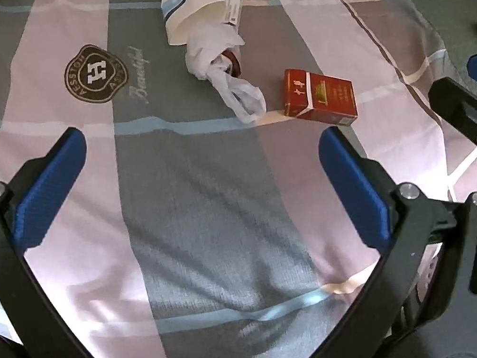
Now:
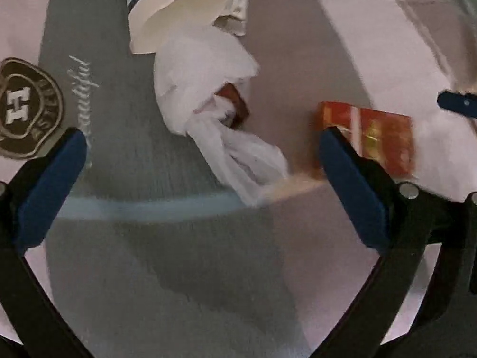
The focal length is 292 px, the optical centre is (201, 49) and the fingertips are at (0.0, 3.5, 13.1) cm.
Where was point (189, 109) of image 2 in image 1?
[208, 61]
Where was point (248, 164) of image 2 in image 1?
[242, 98]
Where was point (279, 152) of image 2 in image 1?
[260, 92]
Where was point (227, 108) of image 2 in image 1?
[229, 63]
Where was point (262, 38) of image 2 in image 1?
[249, 36]
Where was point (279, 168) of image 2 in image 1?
[260, 101]
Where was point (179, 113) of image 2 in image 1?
[202, 65]
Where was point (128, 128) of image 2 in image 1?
[169, 85]
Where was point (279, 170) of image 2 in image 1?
[261, 104]
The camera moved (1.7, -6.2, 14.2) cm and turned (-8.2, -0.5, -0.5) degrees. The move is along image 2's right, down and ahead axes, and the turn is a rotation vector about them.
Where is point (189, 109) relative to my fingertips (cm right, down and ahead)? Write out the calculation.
In image 1: (208, 61)
Lens distortion: small
Corrected for the turn = (208, 61) rotated by (8.2, 0.5, 0.5) degrees = (211, 19)
Shift in y = 19 − 109 = -90 px
Pixels from centre = 19 − 49 = -30 px
Depth = (focal length × move down − pixels from centre × move ahead) ÷ shift = (292 × (-6.2) − (-30) × 14.2) ÷ (-90) = (-1810.4 − (-426)) ÷ (-90) = -1384.4 ÷ (-90) = 15.4 cm
Right of the camera = (x − centre x) × depth ÷ focal length = (189 − 201) × 15.4 ÷ 292 = -0.6 cm
Down from the camera = (y − centre y) × depth ÷ focal length = (109 − 49) × 15.4 ÷ 292 = 3.2 cm
From the fingertips = (right, down, depth) − fingertips = (-0.6, 3.2, 15.4) − (0.0, 3.5, 13.1) = (-0.6, -0.3, 2.3) cm
Between the fingers? no
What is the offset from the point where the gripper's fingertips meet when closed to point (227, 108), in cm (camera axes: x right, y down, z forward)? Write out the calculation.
In image 1: (229, 63)
Lens distortion: small
Corrected for the turn = (229, 63) rotated by (8.2, 0.5, 0.5) degrees = (232, 21)
Shift in y = 21 − 108 = -87 px
Pixels from centre = 21 − 49 = -28 px
Depth = (focal length × move down − pixels from centre × move ahead) ÷ shift = (292 × (-6.2) − (-28) × 14.2) ÷ (-87) = (-1810.4 − (-397.6)) ÷ (-87) = -1412.8 ÷ (-87) = 16.2 cm
Right of the camera = (x − centre x) × depth ÷ focal length = (227 − 201) × 16.2 ÷ 292 = 1.4 cm
Down from the camera = (y − centre y) × depth ÷ focal length = (108 − 49) × 16.2 ÷ 292 = 3.3 cm
From the fingertips = (right, down, depth) − fingertips = (1.4, 3.3, 16.2) − (0.0, 3.5, 13.1) = (1.4, -0.2, 3.1) cm
Between the fingers? no
